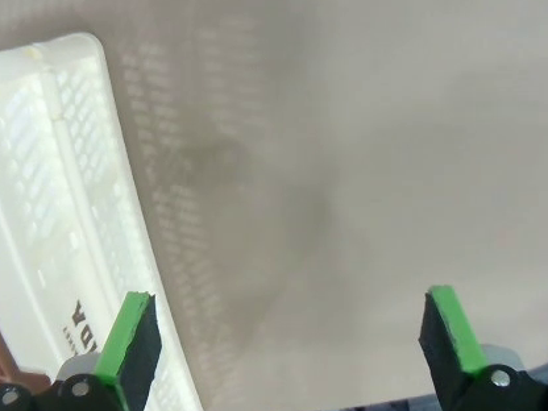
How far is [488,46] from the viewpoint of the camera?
30.6 centimetres

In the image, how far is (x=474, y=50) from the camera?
0.31 m

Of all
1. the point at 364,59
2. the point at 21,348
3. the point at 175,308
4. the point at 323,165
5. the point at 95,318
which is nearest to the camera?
the point at 21,348

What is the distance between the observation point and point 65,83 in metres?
0.26

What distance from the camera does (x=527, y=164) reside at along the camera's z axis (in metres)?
0.34

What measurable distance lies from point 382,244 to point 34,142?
26.1 cm

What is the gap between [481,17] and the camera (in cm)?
29.8

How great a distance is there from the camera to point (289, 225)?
0.36 m

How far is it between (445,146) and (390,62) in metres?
0.08

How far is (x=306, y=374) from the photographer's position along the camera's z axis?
1.391ft

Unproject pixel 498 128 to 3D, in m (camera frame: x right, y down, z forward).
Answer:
(0.169, -0.056, 0.330)

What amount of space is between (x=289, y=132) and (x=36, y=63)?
0.584ft

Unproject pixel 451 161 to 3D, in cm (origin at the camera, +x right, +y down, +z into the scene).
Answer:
(13.3, -3.2, 34.1)

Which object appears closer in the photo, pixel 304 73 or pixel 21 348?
pixel 21 348

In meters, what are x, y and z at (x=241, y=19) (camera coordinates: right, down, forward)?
(-0.022, -0.125, 0.306)

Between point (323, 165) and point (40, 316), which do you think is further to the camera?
point (323, 165)

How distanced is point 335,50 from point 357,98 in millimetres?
37

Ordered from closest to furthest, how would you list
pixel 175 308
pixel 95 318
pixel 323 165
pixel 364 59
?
pixel 95 318 < pixel 364 59 < pixel 323 165 < pixel 175 308

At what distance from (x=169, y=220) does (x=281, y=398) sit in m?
0.21

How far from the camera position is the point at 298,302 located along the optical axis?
0.39 meters

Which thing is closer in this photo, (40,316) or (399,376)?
(40,316)

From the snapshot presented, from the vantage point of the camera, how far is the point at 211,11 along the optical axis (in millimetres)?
304

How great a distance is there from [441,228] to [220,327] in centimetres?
20.3
